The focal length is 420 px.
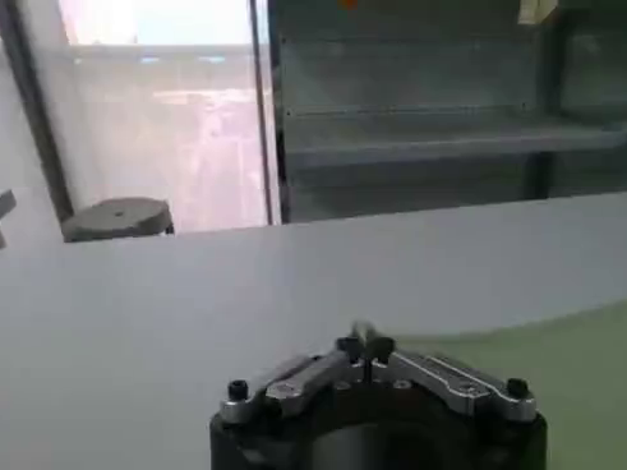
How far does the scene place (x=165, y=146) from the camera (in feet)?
4.703

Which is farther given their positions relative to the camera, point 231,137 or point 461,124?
point 231,137

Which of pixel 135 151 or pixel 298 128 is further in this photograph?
pixel 135 151

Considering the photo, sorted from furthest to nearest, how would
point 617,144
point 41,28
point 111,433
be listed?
point 41,28
point 617,144
point 111,433

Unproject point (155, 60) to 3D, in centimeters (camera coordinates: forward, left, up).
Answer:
(132.3, 48.3, 53.4)

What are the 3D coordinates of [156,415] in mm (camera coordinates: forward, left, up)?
(210, 77, -89)

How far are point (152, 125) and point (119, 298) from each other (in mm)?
1227

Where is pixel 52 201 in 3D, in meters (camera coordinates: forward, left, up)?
(1.476, 0.880, 0.114)

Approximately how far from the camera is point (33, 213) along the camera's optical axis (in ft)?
4.925

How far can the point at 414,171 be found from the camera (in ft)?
4.492

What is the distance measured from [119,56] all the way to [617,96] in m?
1.573

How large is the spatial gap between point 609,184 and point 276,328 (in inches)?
50.49

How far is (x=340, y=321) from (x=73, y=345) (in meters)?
0.164

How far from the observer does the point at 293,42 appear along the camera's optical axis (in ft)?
3.859

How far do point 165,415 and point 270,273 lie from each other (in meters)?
0.143

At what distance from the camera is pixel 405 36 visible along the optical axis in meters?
1.210

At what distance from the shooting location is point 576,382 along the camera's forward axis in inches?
8.44

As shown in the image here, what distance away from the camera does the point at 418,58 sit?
4.073 ft

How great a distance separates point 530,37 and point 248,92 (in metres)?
0.902

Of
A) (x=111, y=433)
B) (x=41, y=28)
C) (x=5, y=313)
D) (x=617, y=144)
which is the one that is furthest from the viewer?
(x=41, y=28)

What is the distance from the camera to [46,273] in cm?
34.4

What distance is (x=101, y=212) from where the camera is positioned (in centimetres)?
130.9

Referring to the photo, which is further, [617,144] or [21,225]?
[21,225]
